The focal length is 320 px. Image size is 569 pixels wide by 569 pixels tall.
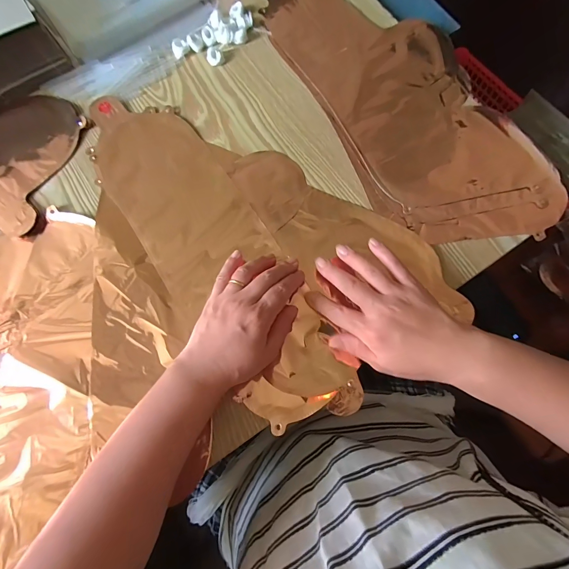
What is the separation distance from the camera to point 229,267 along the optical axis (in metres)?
0.331

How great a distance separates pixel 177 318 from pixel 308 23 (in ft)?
1.411

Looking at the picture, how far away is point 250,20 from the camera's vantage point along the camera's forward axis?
16.65 inches

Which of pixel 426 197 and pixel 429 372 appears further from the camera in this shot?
pixel 426 197

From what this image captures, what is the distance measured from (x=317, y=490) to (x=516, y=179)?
40.6cm

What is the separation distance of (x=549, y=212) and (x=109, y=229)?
50.6 cm

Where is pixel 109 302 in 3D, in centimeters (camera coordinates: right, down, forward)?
(-18.8, 1.9, 33.9)

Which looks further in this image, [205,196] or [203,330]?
[205,196]

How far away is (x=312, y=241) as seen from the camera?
360mm

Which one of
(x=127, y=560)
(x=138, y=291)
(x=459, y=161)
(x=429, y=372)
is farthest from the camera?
(x=459, y=161)

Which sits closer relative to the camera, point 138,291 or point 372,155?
point 138,291

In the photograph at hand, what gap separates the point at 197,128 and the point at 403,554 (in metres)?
0.452

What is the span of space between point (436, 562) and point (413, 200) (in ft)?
1.061

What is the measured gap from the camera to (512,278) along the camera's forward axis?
640 mm

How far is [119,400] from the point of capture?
319 millimetres

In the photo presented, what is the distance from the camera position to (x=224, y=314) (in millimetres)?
296

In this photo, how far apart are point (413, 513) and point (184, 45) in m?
0.559

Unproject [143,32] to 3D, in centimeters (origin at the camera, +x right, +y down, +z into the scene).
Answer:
(-19.4, -34.6, 43.5)

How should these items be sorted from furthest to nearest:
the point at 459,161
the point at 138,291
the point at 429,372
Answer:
1. the point at 459,161
2. the point at 138,291
3. the point at 429,372

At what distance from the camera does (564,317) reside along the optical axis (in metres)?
0.610

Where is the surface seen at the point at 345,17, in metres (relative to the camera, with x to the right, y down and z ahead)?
(0.083, -0.365, 0.432)

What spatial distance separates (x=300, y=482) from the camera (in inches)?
12.54

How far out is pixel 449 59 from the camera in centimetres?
43.6
